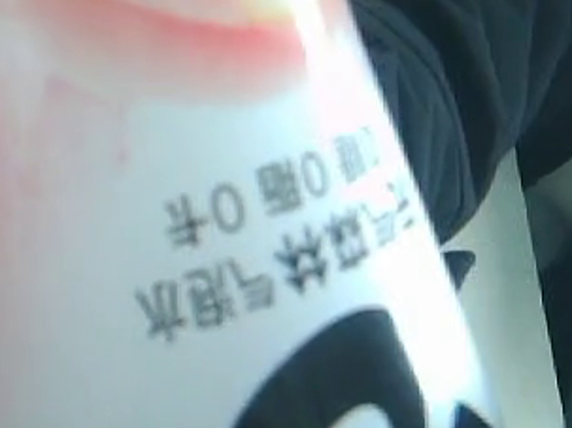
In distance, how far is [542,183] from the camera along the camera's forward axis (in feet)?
2.113

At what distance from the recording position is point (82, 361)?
0.255 ft

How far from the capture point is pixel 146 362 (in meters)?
0.077

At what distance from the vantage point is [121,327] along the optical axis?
7.7cm

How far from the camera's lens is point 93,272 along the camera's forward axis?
0.253ft

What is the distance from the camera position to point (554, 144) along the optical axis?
2.005 ft

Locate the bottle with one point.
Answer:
(193, 308)

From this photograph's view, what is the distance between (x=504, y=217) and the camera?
21.93 inches
